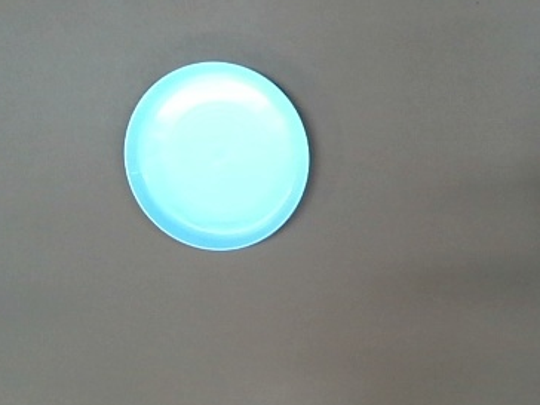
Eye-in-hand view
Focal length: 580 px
What's the minimum gripper opening that fits around the blue plate seen at (217,159)? Use a full sentence.
The width of the blue plate seen at (217,159) is 0.183 meters.

